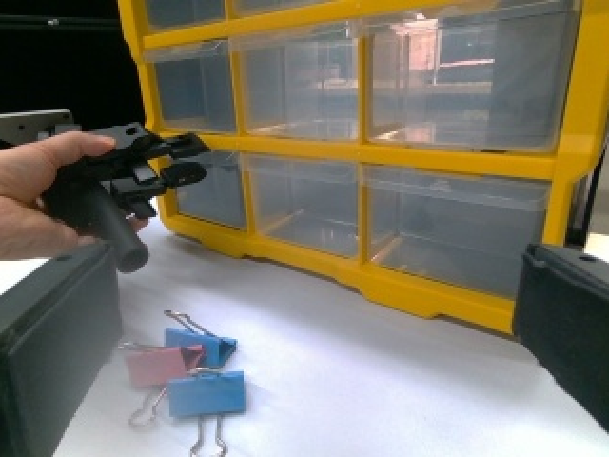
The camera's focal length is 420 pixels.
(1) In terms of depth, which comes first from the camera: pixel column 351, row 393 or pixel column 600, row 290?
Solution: pixel column 600, row 290
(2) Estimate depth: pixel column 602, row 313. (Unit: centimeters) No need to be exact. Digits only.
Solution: 7
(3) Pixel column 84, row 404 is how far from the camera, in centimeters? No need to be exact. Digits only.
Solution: 23
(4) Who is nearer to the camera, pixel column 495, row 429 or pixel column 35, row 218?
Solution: pixel column 495, row 429
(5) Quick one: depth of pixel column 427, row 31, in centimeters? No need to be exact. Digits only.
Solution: 24
